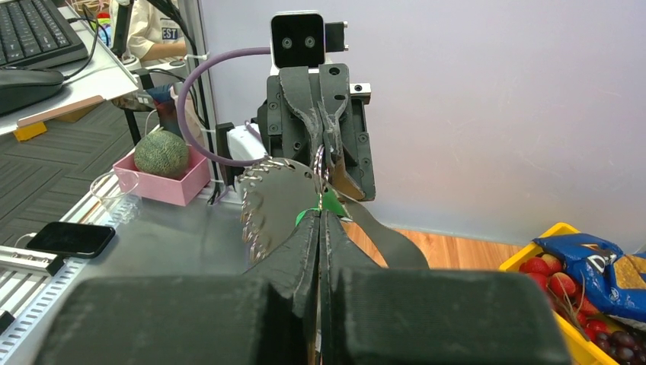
How long is the phone @ x=77, y=239 at its longest point? Tell me briefly.
Maybe 14.7cm.
Depth estimate for the phone @ x=77, y=239, please. Tell me briefly.
Close to 64.8cm.
